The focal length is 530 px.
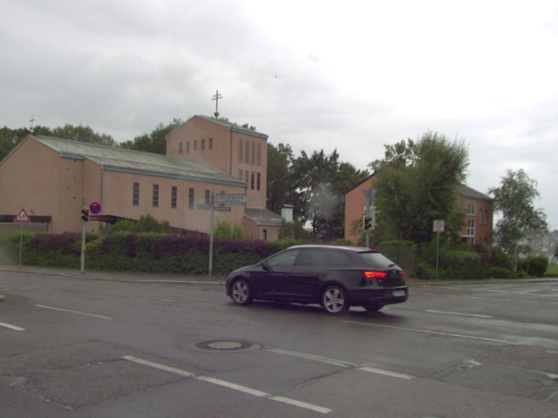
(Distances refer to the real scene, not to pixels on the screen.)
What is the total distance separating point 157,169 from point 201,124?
14.0 meters

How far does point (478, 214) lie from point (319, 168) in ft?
93.9

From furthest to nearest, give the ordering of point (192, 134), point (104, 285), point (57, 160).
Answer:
point (192, 134)
point (57, 160)
point (104, 285)

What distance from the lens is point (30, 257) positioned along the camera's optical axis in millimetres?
30684

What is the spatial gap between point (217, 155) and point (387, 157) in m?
32.1

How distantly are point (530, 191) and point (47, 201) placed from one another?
4565cm

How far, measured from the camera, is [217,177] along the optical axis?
217ft

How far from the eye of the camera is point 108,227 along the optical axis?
46987 millimetres

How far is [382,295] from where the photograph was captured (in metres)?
10.2

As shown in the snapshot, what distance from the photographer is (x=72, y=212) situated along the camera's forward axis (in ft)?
165

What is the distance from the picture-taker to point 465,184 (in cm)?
3376

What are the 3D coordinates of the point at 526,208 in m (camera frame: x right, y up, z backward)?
(22.40, 0.04, -49.84)

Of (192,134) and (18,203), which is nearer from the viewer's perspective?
(18,203)

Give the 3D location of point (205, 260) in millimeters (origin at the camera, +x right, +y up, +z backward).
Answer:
(-3158, -2133, -22482)

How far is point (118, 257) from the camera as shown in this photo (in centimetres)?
2509

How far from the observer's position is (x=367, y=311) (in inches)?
410

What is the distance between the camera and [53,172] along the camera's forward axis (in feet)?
163

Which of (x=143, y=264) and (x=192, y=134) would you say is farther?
(x=192, y=134)

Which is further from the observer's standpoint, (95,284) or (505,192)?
(505,192)

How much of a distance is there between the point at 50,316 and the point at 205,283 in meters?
10.8

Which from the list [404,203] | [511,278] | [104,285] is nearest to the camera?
[104,285]

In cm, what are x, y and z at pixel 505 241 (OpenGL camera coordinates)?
(2070, -295, -5011)

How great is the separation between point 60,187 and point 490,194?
4152 cm
